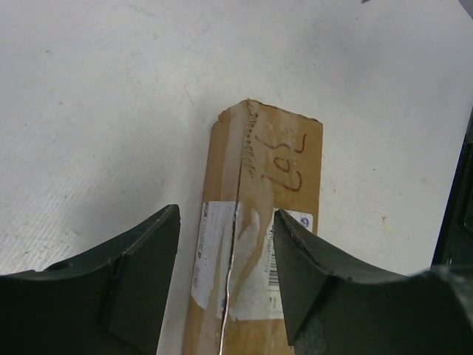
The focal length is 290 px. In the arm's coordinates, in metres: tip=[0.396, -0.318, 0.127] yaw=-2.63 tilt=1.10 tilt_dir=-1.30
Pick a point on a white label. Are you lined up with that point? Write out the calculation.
White label: at (216, 228)
Spot straight below the gripper: (177, 218)
Error right in the image ≈ 0.018 m
Error up in the image ≈ -0.008 m
Image right, in the arm's axes = (cos(yaw), sin(yaw)) = (cos(-2.63), sin(-2.63)) = (-0.872, -0.490)
Image up, in the arm's axes = (-sin(yaw), cos(yaw)) = (0.490, -0.872)
Move = error right × image right + error up × image up = 0.018 × (-0.872, -0.490) + (-0.008) × (0.490, -0.872) = (-0.020, -0.002) m
Goal = tip + move = (0.396, -0.318) + (-0.020, -0.002) = (0.376, -0.320) m
Distance to move = √((-0.020)² + (-0.002)²) = 0.02010 m
Lined up (within 0.02 m)? 0.02010 ≥ 0.02, so no
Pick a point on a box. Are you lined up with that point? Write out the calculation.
Box: at (264, 159)
Spot straight below the gripper: (177, 218)
Error right in the image ≈ 0.044 m
Error up in the image ≈ 0.042 m
Image right, in the arm's axes = (cos(yaw), sin(yaw)) = (cos(-2.63), sin(-2.63)) = (-0.872, -0.490)
Image up, in the arm's axes = (-sin(yaw), cos(yaw)) = (0.490, -0.872)
Move = error right × image right + error up × image up = 0.044 × (-0.872, -0.490) + 0.042 × (0.490, -0.872) = (-0.018, -0.058) m
Goal = tip + move = (0.396, -0.318) + (-0.018, -0.058) = (0.378, -0.376) m
Distance to move = √((-0.018)² + (-0.058)²) = 0.061 m
Lined up (within 0.02 m)? 0.061 ≥ 0.02, so no
